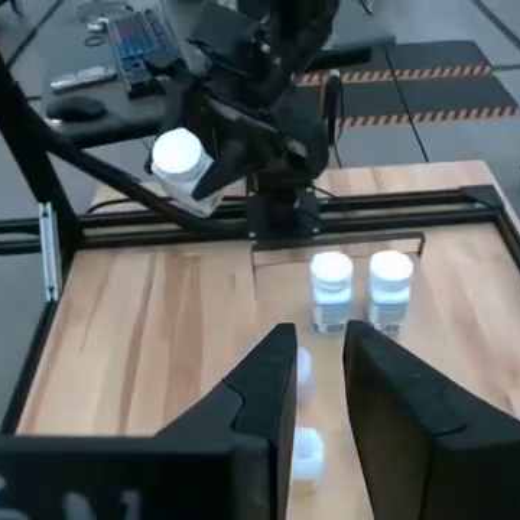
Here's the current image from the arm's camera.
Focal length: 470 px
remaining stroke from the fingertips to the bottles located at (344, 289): 0.321m
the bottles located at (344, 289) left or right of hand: right
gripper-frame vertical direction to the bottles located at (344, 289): down
